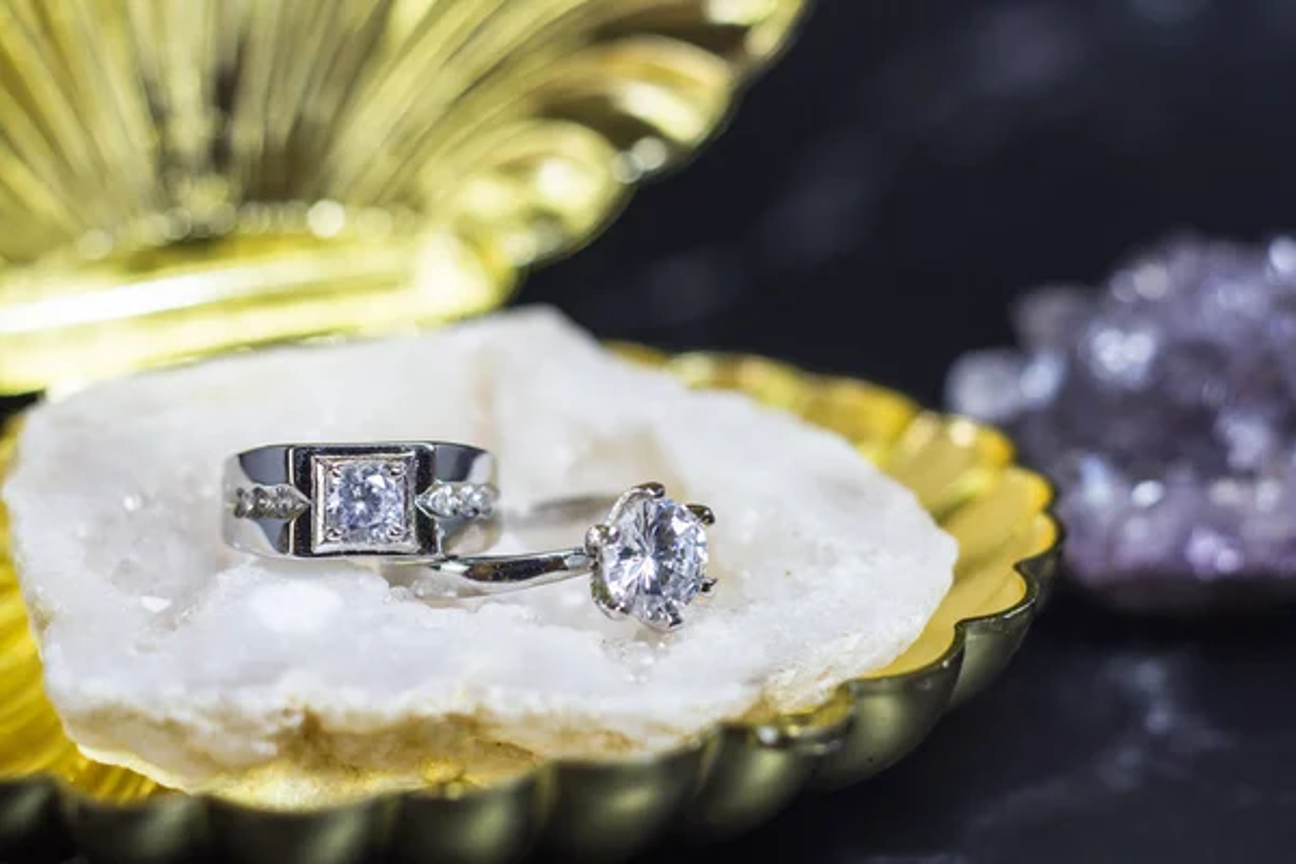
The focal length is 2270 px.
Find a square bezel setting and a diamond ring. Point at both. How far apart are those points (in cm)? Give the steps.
Square bezel setting: at (363, 504), depth ≈ 16.8 cm
Diamond ring: at (610, 554), depth ≈ 16.5 cm
Difference in the image plane ≈ 1.9 cm
Depth difference = 16.8 - 16.5 = 0.3 cm
Straight-line distance = sqrt(difference in the image plane^2 + depth difference^2) = sqrt(1.9^2 + 0.3^2) = 1.9 cm
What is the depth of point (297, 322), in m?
0.22
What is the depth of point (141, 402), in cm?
18.7
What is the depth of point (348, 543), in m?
0.17
